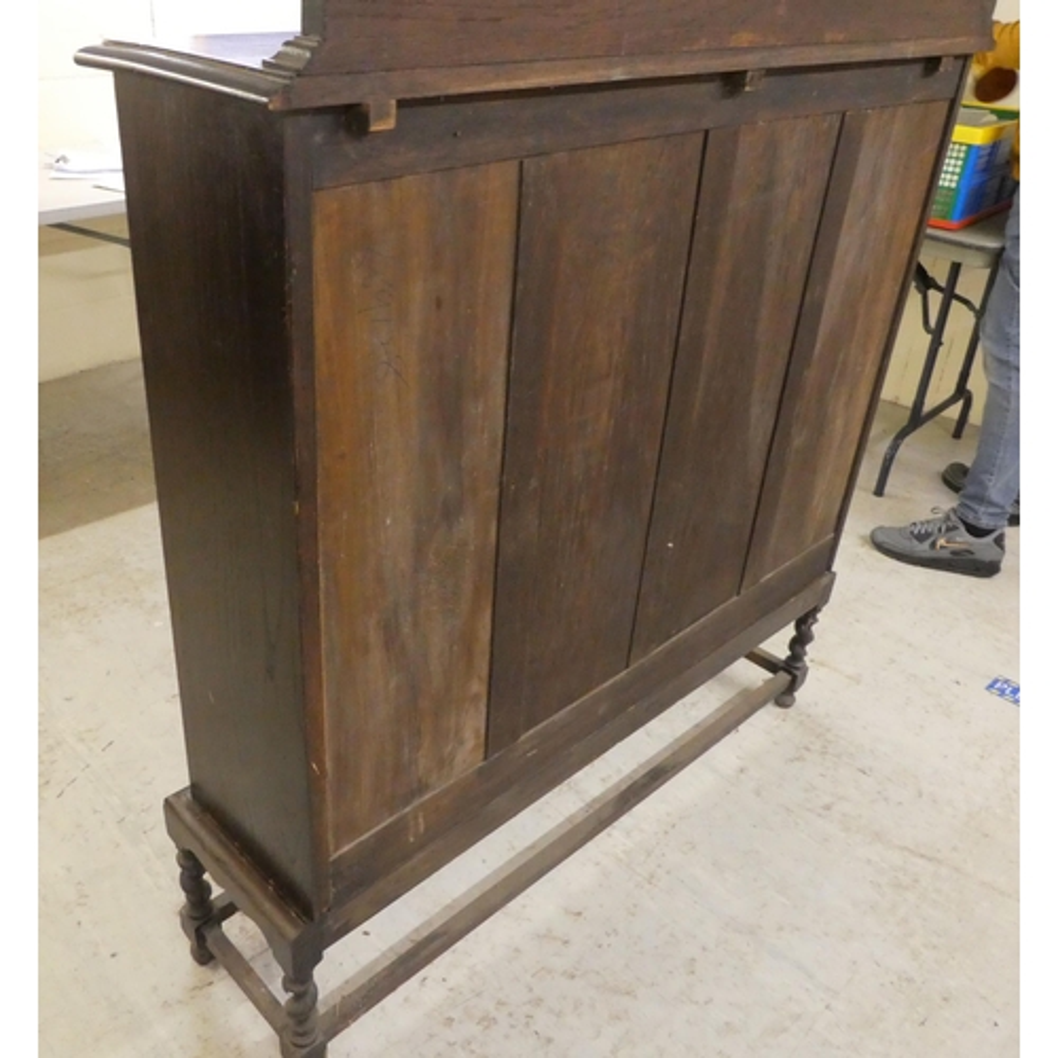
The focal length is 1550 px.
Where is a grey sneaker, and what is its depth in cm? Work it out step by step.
Pixel: (942, 546)
Edge pixels: (870, 536), (1001, 555)
Span in the image = √((1001 − 870)² + (555 − 536)²) = 132 px
Real span ≈ 31.0 cm
Depth = focal length × real span ÷ span in the image = 1550 × 31.0 ÷ 132 = 364.0 cm
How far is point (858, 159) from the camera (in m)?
2.328
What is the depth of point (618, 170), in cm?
195.6
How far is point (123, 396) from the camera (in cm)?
429.6
